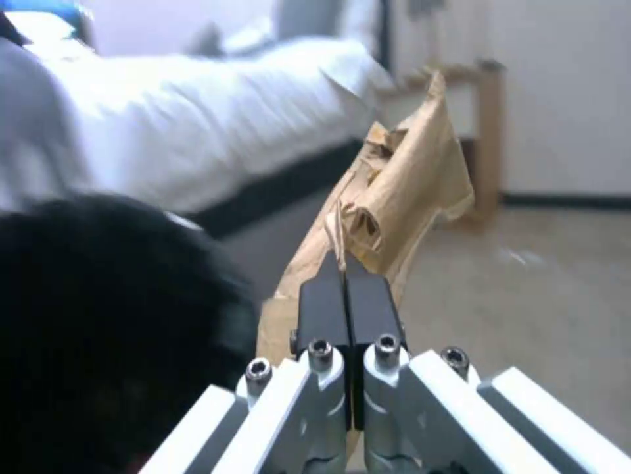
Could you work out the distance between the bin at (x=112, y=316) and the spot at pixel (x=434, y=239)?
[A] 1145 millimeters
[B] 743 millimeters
A
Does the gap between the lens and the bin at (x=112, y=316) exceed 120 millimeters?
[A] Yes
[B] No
A
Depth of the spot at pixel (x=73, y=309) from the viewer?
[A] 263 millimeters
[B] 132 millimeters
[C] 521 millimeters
A
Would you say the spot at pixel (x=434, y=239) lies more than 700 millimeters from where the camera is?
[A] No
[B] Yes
B
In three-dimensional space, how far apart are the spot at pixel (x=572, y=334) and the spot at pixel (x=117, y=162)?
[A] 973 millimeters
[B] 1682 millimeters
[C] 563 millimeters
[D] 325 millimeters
A
